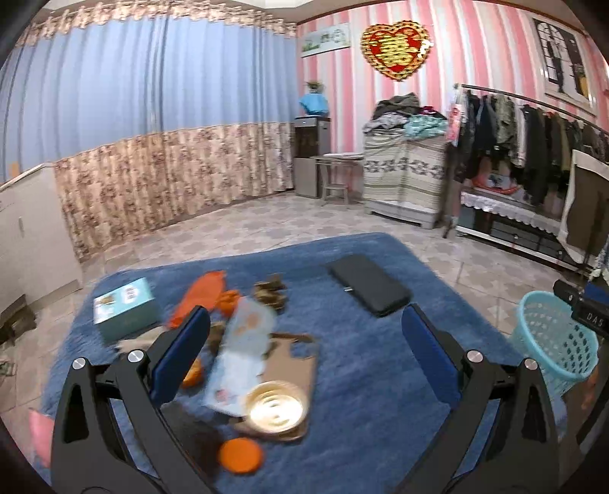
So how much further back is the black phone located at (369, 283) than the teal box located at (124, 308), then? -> Approx. 112 mm
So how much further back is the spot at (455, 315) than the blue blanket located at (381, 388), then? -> Approx. 84 mm
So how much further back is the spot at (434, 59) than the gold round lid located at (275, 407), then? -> Approx. 1363 mm
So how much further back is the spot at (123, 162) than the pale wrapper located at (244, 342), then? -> Approx. 1301 mm
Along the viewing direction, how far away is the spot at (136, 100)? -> Approx. 1432 mm
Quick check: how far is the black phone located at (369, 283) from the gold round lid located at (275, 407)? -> Approx. 250 mm
